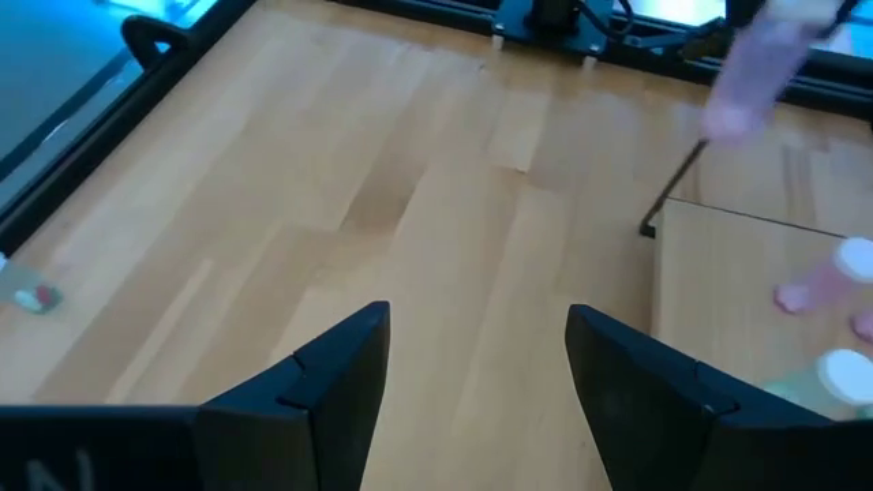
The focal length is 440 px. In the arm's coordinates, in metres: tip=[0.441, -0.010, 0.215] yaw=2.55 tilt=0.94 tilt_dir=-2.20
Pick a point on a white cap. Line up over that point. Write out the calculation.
White cap: at (843, 366)
Spot straight below the gripper: (441, 463)
Error right in the image ≈ 0.199 m
Error up in the image ≈ 0.030 m
Image right, in the arm's axes = (cos(yaw), sin(yaw)) = (cos(2.55), sin(2.55)) = (-0.830, 0.558)
Image up, in the arm's axes = (-sin(yaw), cos(yaw)) = (-0.558, -0.830)
Move = error right × image right + error up × image up = 0.199 × (-0.830, 0.558) + 0.030 × (-0.558, -0.830) = (-0.182, 0.086) m
Target = tip + move = (0.441, -0.010) + (-0.182, 0.086) = (0.259, 0.076) m
Length of the move = √((-0.182)² + 0.086²) = 0.201 m
Lined up already (within 0.02 m)? 0.201 ≥ 0.02, so no
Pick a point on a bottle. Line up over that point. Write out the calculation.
Bottle: at (25, 288)
Spot straight below the gripper: (441, 463)
Error right in the image ≈ -0.306 m
Error up in the image ≈ 0.110 m
Image right, in the arm's axes = (cos(yaw), sin(yaw)) = (cos(2.55), sin(2.55)) = (-0.830, 0.558)
Image up, in the arm's axes = (-sin(yaw), cos(yaw)) = (-0.558, -0.830)
Move = error right × image right + error up × image up = -0.306 × (-0.830, 0.558) + 0.110 × (-0.558, -0.830) = (0.193, -0.262) m
Target = tip + move = (0.441, -0.010) + (0.193, -0.262) = (0.634, -0.272) m
Length of the move = √(0.193² + (-0.262)²) = 0.325 m
Lined up already (within 0.02 m)? 0.325 ≥ 0.02, so no
